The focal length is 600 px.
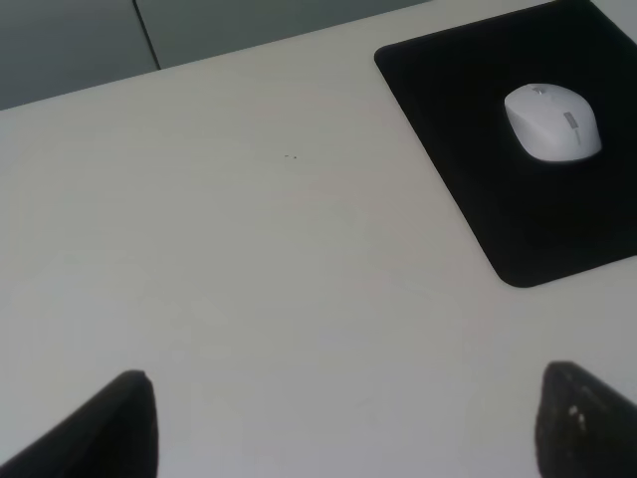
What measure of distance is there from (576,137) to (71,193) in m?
0.427

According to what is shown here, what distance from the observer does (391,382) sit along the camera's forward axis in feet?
1.309

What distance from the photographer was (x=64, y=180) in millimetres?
549

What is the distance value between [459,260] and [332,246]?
9.7 centimetres

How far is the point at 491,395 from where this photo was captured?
38.8 cm

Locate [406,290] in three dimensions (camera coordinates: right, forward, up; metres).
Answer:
(0.065, 0.443, -0.040)

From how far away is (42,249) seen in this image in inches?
19.67

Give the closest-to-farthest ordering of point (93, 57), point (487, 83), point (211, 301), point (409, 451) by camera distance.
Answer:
point (409, 451)
point (211, 301)
point (487, 83)
point (93, 57)

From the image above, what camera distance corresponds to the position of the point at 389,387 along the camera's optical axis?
39.7cm

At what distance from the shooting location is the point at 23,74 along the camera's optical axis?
0.684 meters

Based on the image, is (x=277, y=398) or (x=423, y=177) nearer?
(x=277, y=398)

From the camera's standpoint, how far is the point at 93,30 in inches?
26.05

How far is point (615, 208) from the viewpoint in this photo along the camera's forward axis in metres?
0.467

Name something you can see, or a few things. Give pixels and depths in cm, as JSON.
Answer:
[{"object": "mouse", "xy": [552, 121], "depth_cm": 48.9}]

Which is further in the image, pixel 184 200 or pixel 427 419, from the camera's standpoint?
pixel 184 200

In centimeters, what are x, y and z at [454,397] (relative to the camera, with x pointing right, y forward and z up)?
(8.8, 39.0, -10.4)

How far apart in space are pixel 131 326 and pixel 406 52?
1.220ft

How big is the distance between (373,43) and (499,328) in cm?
34.3
